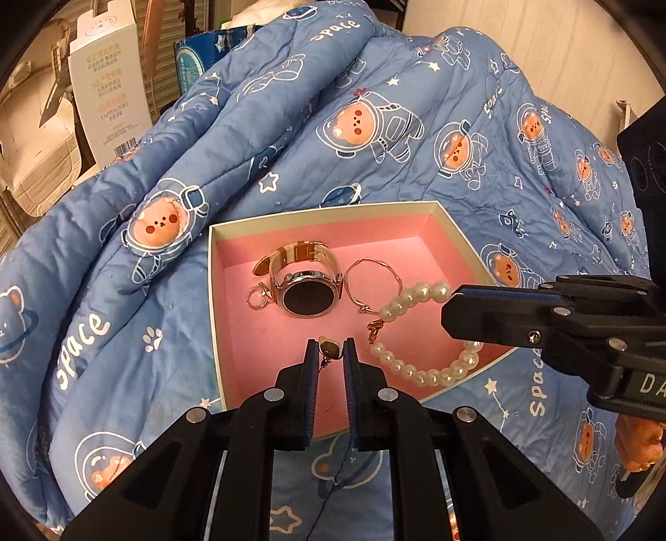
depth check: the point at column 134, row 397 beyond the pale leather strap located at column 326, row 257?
no
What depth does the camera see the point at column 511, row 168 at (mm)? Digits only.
314
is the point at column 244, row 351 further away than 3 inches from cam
yes
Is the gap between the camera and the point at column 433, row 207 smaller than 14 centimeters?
no
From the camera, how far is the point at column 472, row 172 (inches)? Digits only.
11.3
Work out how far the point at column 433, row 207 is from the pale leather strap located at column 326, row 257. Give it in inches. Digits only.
4.5
